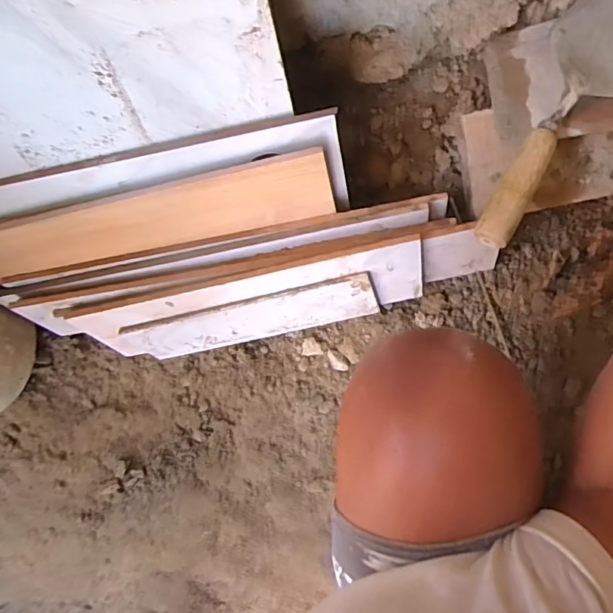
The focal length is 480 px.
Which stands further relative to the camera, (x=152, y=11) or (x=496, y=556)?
(x=152, y=11)

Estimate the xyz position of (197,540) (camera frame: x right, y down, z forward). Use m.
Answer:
(-0.150, 0.320, 0.663)

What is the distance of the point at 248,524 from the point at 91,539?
0.777 ft

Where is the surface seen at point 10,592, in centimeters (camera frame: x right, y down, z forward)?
(-46.8, 45.3, 76.8)

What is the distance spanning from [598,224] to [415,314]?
23.3 centimetres

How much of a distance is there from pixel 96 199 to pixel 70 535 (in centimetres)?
50.6

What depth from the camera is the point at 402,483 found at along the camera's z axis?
9.95 inches

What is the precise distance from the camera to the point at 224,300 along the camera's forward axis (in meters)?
0.550

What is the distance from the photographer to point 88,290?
56.1 centimetres

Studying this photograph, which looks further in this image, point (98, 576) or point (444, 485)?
point (98, 576)

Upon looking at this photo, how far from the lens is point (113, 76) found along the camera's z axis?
0.364m

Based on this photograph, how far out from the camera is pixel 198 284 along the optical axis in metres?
0.547

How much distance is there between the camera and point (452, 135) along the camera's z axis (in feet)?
1.874

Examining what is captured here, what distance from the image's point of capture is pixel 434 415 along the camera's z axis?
24.3 cm

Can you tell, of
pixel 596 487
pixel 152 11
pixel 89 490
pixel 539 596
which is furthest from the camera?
pixel 89 490

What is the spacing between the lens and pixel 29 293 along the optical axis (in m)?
0.581

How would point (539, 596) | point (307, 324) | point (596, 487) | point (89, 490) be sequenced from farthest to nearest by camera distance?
point (89, 490) → point (307, 324) → point (596, 487) → point (539, 596)

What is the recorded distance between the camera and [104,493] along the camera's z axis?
67.5 centimetres

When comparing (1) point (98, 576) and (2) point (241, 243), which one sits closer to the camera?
(2) point (241, 243)

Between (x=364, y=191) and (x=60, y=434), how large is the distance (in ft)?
1.796

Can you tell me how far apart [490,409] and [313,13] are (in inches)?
14.93

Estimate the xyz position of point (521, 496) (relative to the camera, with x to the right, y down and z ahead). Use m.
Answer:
(0.113, 0.099, 0.254)

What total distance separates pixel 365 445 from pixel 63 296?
0.446 metres
